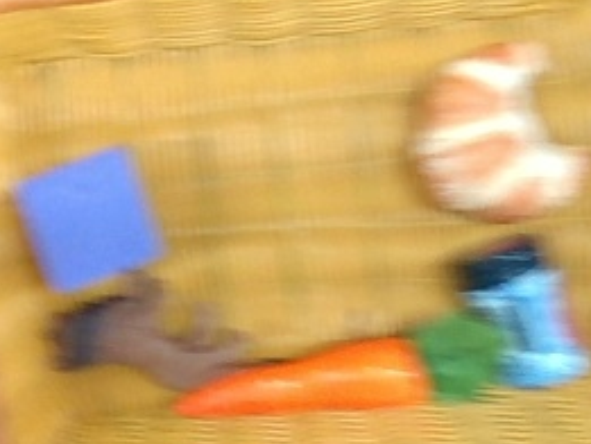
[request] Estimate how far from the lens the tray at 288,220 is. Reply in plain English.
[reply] It's about 51.5 centimeters away.
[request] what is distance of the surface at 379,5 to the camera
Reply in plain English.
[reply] 48.3 centimeters or so.
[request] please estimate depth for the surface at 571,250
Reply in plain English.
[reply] Depth: 52.8 centimeters.
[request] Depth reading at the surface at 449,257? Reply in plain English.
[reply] Roughly 52.2 centimeters.
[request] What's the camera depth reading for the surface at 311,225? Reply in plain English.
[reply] Looks like 51.6 centimeters.
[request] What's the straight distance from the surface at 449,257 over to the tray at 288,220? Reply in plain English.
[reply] It's about 9.5 centimeters.
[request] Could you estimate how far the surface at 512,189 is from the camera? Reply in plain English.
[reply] It's 48.1 centimeters away.
